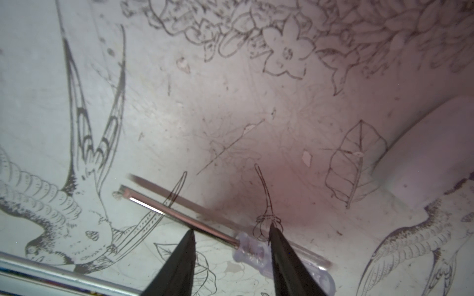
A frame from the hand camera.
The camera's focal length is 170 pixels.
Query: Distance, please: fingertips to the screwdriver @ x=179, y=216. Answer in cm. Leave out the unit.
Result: 3
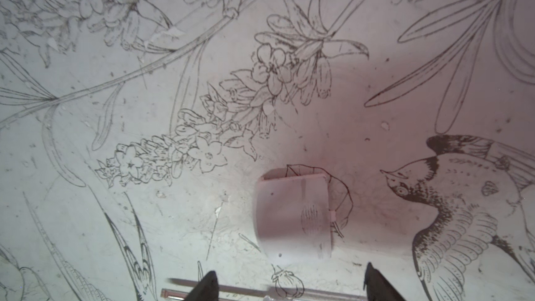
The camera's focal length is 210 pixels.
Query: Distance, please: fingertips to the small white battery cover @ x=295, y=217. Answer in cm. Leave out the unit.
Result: 4
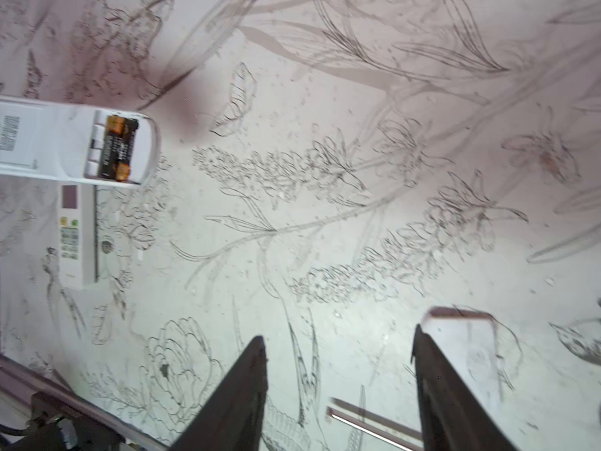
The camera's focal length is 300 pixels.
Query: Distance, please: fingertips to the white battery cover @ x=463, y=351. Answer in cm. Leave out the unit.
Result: 12
